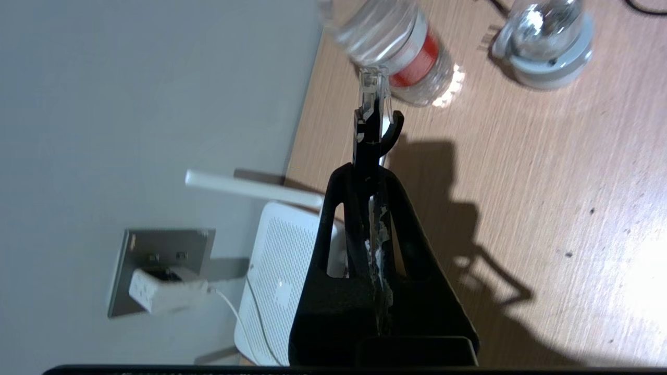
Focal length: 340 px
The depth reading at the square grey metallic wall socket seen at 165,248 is 33.7 centimeters.
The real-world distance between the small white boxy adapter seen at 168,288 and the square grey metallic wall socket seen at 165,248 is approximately 4.4 centimeters.
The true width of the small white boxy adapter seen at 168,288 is 4.5 centimeters.
